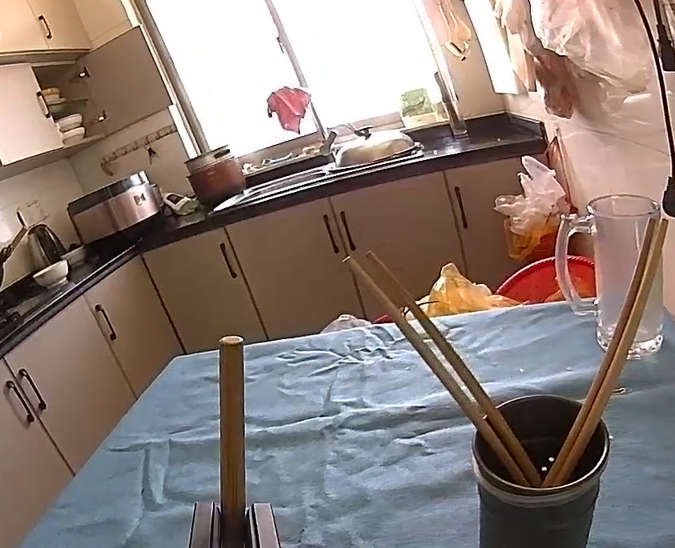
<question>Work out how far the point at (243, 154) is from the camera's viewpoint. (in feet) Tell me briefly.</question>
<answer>Looks like 7.1 feet.</answer>
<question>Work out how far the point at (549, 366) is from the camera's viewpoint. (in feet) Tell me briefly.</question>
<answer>Looks like 1.6 feet.</answer>
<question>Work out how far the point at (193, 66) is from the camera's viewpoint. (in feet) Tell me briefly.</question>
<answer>Looks like 6.7 feet.</answer>
